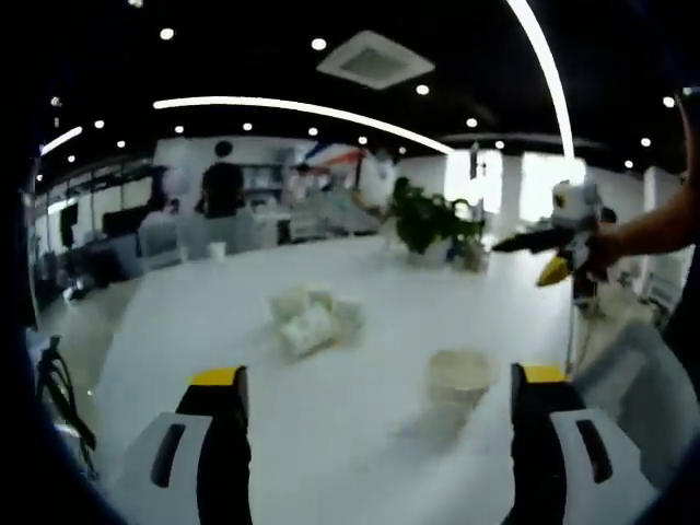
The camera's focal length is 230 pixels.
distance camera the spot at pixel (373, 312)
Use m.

Approximately 0.53 m.

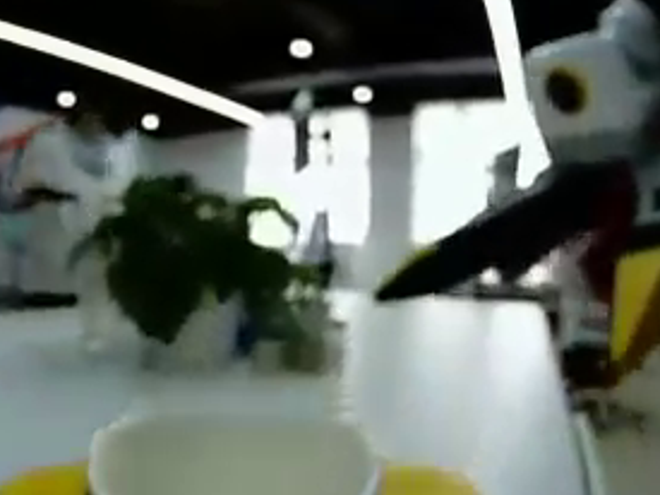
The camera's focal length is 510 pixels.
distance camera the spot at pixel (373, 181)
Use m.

Approximately 5.94 m.

